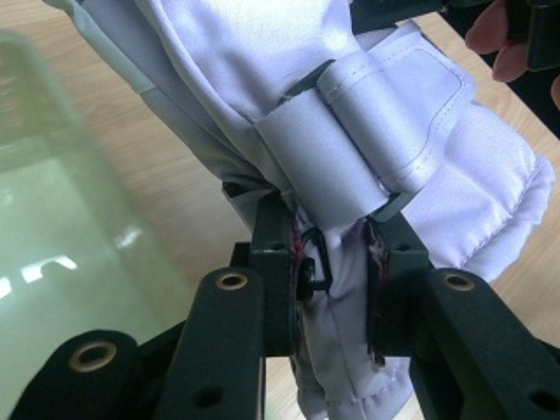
What's the straight distance from pixel (555, 237) over to pixel (259, 170) (cm)? 44.4 cm
How far does the camera sit from pixel (139, 268) (cm)? 24.8 cm
What distance is pixel (555, 237) from the camera at (cm)? 41.0 cm
If I'm looking through this camera, how far away is pixel (343, 203) (cm)? 8.5 cm
